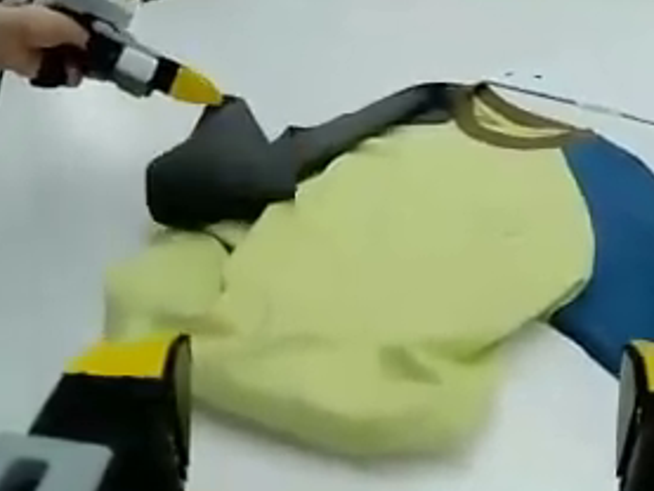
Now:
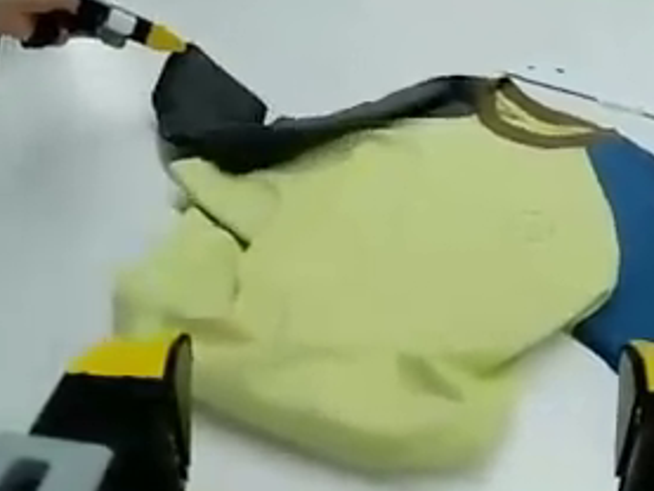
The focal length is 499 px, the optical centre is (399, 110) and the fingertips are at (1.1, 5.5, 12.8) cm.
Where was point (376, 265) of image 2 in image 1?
[357, 263]
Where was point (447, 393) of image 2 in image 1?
[426, 378]
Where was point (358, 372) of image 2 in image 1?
[340, 360]
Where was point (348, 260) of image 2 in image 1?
[330, 259]
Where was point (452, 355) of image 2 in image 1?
[432, 343]
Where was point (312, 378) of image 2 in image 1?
[296, 368]
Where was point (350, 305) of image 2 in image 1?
[332, 300]
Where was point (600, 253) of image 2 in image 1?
[576, 245]
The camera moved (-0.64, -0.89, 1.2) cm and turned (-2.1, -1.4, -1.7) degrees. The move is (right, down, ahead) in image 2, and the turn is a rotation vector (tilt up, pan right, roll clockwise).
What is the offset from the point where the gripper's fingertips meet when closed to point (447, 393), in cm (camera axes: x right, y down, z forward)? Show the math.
Match in image 1: (426, 378)
Lens distortion: too large to triangulate
Estimated depth: about 18.1 cm
Right of the camera: about 2.0 cm
Down from the camera: about 11.6 cm
From the fingertips = (right, down, depth) - fingertips = (2.0, 11.6, 18.1) - (1.1, 5.5, 12.8) = (0.9, 6.1, 5.3) cm
Would the fingertips close on that exact spot? no
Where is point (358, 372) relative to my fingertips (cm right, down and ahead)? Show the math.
Match in image 1: (340, 360)
Lens distortion: large, but it has little effect on this depth
With the camera's turn undone = (340, 360) rotated by (2.1, 1.4, 1.7) degrees = (346, 335)
Parallax in y = 335 - 372 = -37 px
Pixels from centre = 335 - 110 = 225 px
Depth = (focal length * move down - pixels from centre * move ahead) / parallax = (499 * (-0.89) - 225 * 1.2) / (-37) = (-444.11 - 270) / (-37) = -714.11 / (-37) = 19.3 cm
Right of the camera: about -1.7 cm
Down from the camera: about 11.2 cm
From the fingertips = (right, down, depth) - fingertips = (-1.7, 11.2, 19.3) - (1.1, 5.5, 12.8) = (-2.8, 5.7, 6.5) cm
Would the fingertips close on that exact spot? no
